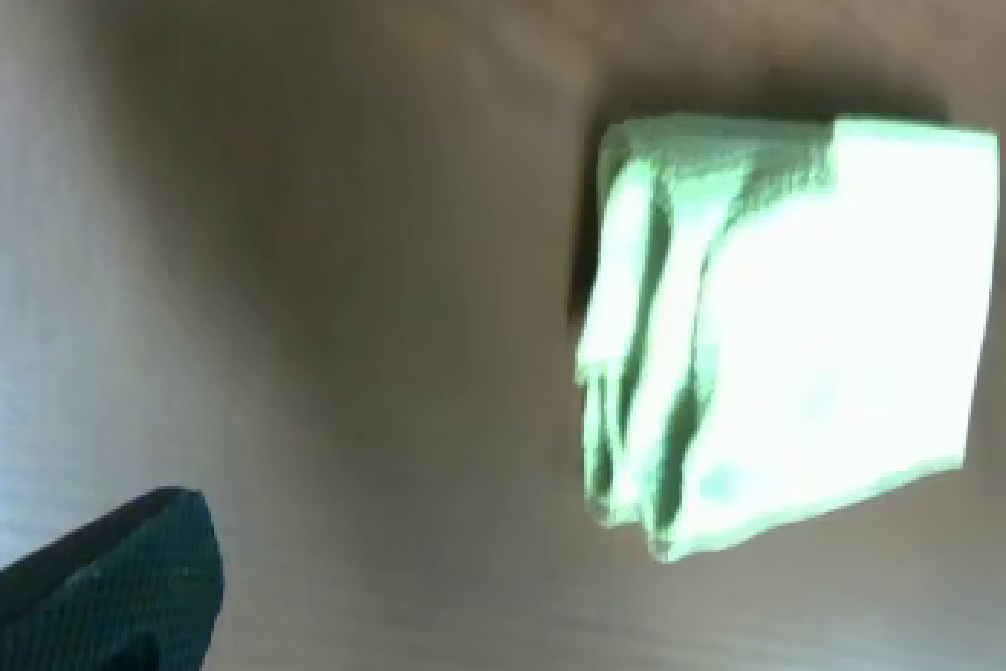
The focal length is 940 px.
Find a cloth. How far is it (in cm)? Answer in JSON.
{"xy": [787, 308], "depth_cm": 25.8}
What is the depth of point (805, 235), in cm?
25.1
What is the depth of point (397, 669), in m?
0.250
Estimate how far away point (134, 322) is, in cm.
21.0
